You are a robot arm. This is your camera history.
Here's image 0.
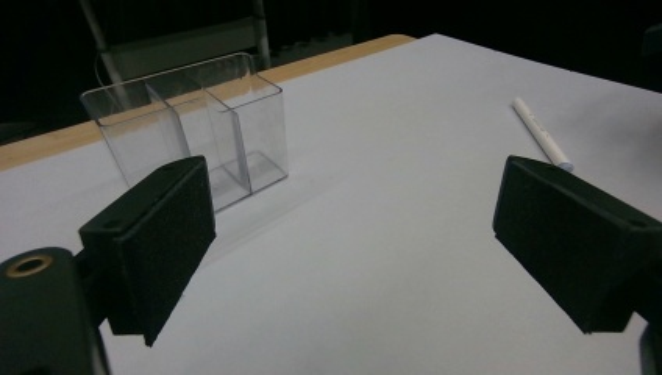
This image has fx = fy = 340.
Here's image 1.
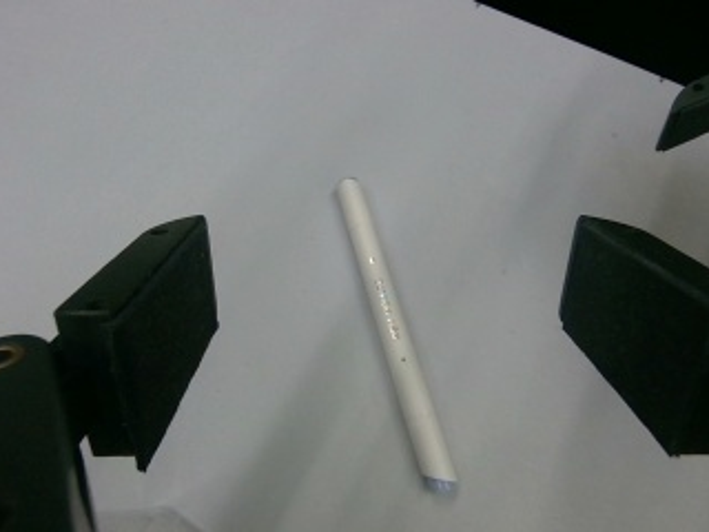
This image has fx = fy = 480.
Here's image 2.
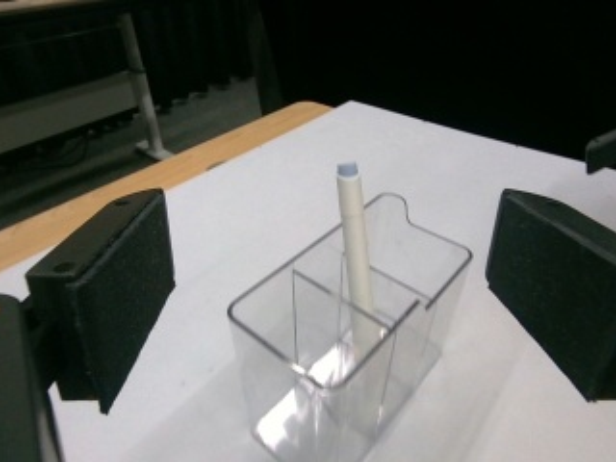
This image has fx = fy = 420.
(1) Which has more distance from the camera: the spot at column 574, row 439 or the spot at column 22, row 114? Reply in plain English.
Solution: The farther one is the spot at column 22, row 114.
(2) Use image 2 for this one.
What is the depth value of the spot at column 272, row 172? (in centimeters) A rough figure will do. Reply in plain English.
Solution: 49 cm.
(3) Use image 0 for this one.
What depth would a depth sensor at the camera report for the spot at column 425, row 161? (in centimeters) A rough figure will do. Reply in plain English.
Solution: That's 35 cm.
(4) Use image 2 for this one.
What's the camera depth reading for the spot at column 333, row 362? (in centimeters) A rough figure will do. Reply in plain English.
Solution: Depth: 28 cm.
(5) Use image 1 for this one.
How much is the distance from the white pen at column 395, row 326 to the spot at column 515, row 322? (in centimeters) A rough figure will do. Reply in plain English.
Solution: That's roughly 6 cm.
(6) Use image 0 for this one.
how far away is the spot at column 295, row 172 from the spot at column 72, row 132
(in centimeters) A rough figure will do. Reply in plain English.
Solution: It's about 32 cm.
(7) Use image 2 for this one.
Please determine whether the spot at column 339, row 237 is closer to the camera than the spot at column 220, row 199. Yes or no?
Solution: Yes
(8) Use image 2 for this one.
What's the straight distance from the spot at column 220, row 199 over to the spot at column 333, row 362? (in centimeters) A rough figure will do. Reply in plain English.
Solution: About 23 cm.
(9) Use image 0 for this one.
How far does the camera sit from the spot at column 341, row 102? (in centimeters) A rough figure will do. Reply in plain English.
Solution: About 45 cm.
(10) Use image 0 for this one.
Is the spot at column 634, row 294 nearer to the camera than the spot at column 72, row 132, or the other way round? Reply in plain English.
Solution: That's the spot at column 634, row 294.
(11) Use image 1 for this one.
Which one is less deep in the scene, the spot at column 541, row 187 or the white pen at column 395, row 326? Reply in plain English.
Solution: The nearer one is the white pen at column 395, row 326.
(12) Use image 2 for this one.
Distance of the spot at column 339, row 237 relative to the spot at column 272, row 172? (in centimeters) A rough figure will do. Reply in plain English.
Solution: ~27 cm
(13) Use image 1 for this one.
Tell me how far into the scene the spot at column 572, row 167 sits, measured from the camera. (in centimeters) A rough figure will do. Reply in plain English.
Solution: It's about 27 cm away.
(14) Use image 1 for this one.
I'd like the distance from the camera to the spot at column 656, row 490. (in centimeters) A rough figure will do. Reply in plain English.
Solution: Its depth is about 20 cm.
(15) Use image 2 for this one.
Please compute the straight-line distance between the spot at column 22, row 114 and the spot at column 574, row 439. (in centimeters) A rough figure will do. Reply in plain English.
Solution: Best guess: 177 cm.
